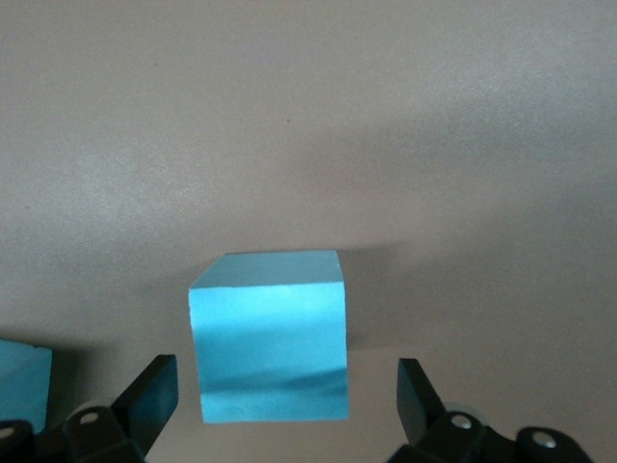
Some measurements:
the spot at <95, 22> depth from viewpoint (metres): 0.182
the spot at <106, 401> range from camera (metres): 0.213
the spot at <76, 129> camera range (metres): 0.191
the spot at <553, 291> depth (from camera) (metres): 0.204
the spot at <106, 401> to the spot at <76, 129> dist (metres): 0.152
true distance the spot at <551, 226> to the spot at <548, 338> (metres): 0.064
